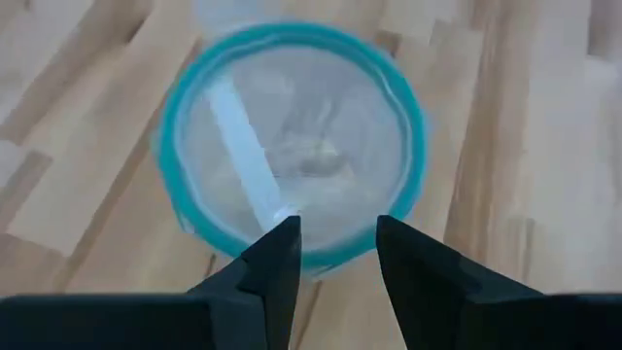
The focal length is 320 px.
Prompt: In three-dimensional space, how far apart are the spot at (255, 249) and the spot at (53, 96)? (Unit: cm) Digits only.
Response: 23.2

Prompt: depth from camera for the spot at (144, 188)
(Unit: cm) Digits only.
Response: 20.9

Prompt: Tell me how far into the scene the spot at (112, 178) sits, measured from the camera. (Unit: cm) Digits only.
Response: 20.9

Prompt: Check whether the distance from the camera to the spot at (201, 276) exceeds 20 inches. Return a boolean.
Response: False

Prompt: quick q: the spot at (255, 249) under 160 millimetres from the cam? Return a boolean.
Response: True

